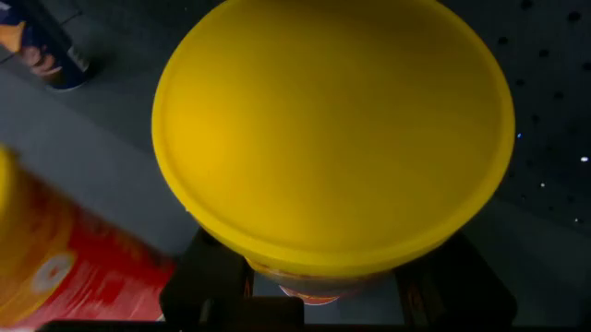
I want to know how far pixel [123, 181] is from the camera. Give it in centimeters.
Estimated at 33.9 centimeters.
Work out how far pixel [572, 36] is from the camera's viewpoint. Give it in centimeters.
Approximately 18.5 centimeters.
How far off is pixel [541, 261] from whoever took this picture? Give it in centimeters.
That's 28.1 centimeters.
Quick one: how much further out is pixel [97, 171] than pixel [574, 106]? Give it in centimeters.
That's about 13.5 centimeters.
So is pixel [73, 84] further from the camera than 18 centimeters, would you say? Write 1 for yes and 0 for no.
1
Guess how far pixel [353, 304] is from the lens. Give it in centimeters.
Pixel [353, 304] sits about 26.5 centimeters away.
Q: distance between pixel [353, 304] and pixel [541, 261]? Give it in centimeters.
Around 18.2 centimeters.
